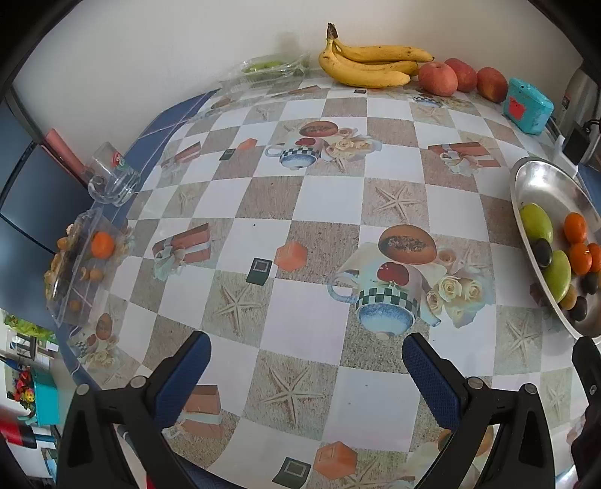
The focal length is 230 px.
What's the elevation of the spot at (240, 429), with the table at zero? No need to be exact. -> ~0 millimetres
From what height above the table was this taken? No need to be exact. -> ~178 millimetres
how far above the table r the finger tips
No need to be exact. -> ~48 millimetres
